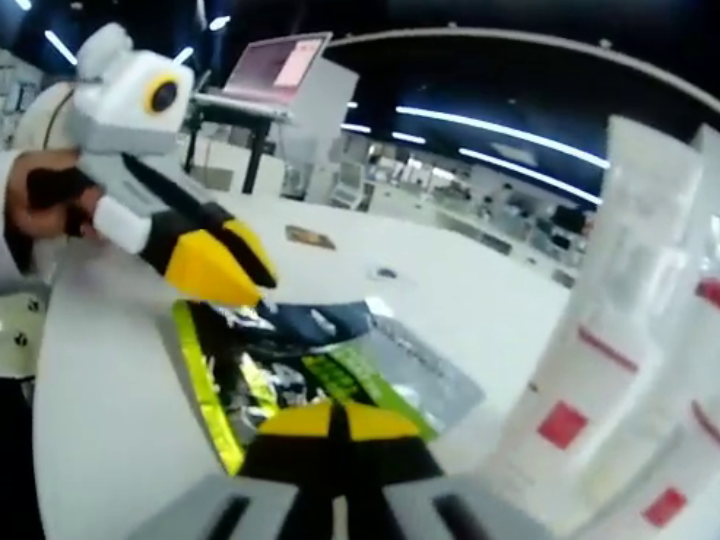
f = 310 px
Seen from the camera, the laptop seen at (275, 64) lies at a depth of sixty-six centimetres.
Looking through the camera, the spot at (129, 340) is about twelve centimetres away.
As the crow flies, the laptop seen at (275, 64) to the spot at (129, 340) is eighty centimetres.
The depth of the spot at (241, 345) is fifteen centimetres.
